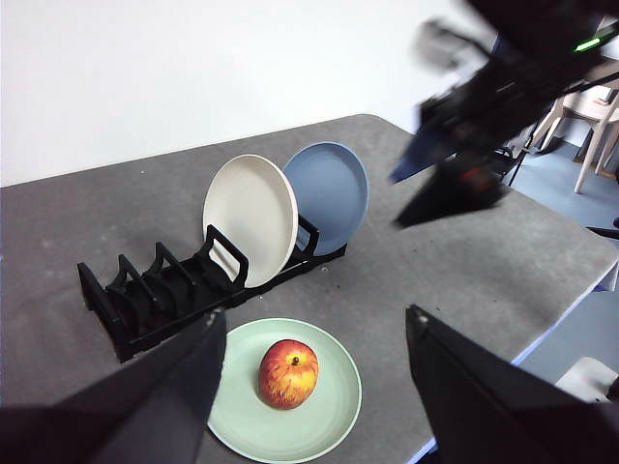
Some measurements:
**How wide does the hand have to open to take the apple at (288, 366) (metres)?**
Roughly 0.068 metres.

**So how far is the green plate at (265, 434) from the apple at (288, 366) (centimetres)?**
They're about 8.1 centimetres apart.

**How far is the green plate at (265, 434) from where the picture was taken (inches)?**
That's 19.9 inches.

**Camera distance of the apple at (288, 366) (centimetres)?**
The depth is 50.7 centimetres.

